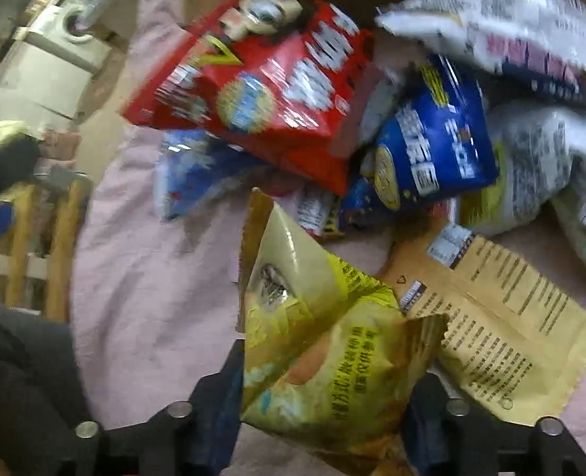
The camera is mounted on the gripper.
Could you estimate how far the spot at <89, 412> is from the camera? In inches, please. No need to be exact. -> 9in.
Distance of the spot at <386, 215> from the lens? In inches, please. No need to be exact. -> Close to 6in.
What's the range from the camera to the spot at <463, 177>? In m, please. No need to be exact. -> About 0.10m from the camera.
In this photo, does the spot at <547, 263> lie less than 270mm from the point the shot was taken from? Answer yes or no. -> yes
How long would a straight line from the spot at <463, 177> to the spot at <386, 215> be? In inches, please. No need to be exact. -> Just about 2in.
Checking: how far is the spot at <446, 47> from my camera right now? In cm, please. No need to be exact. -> 10cm from the camera.
